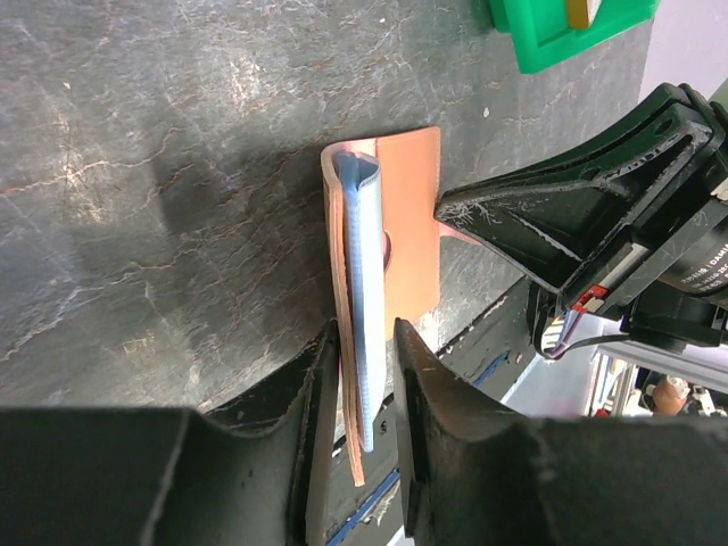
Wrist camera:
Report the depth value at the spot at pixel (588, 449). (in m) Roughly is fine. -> approximately 0.03 meters
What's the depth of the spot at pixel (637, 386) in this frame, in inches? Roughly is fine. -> approximately 54 inches
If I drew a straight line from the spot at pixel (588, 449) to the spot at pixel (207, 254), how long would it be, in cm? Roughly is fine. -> approximately 14 centimeters
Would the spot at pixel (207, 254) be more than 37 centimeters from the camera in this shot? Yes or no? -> no
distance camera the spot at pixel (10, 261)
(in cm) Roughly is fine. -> approximately 11 centimeters
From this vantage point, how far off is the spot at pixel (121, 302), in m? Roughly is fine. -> approximately 0.13 meters
